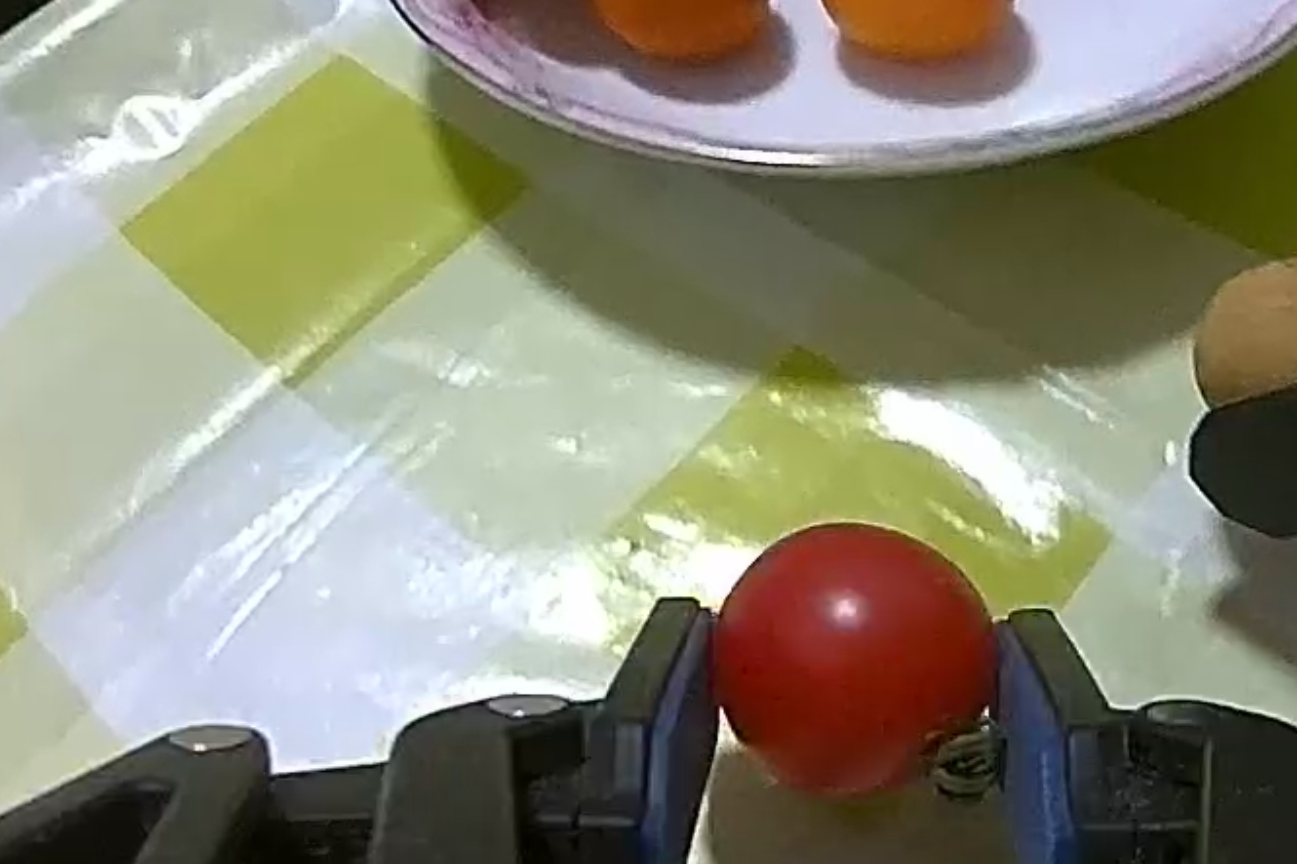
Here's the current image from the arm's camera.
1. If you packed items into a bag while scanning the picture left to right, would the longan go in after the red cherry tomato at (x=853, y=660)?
Yes
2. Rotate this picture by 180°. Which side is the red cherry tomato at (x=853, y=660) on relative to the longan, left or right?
Right
